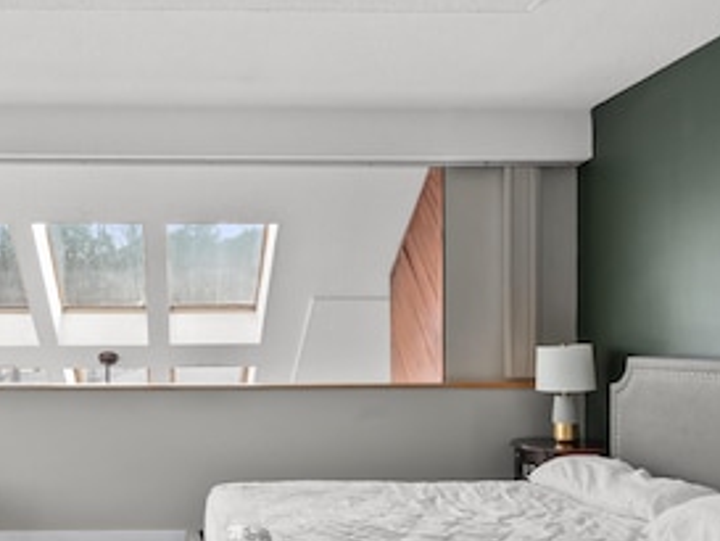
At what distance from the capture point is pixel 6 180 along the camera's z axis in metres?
4.92

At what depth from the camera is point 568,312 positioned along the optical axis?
16.9 feet

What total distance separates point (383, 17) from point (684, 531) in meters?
2.09

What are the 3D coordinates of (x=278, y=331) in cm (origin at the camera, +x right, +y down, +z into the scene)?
(-62, 45, 617)

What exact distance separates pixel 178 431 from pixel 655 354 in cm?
239

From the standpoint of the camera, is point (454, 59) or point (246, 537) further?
point (454, 59)

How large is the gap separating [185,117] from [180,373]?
2517 millimetres

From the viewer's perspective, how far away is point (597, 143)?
197 inches

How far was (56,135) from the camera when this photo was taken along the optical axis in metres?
4.32

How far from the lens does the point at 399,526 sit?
3.10 m

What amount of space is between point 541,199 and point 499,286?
560mm

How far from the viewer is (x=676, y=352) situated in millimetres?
4135

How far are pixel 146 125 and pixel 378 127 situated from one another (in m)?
1.26

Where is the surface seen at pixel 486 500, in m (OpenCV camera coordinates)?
(0.50, 0.95, 3.56)

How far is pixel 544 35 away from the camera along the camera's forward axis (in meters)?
3.76

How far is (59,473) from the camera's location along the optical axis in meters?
4.29

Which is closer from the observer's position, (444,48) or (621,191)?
(444,48)

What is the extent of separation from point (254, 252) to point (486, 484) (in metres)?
2.64

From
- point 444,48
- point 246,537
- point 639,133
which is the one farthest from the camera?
point 639,133

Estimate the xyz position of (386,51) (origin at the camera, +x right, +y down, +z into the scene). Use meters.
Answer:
(0.08, -0.93, 3.81)

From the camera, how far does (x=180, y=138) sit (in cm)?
447

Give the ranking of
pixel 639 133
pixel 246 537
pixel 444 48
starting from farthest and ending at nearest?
pixel 639 133 > pixel 444 48 > pixel 246 537

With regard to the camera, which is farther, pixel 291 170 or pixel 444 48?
pixel 291 170
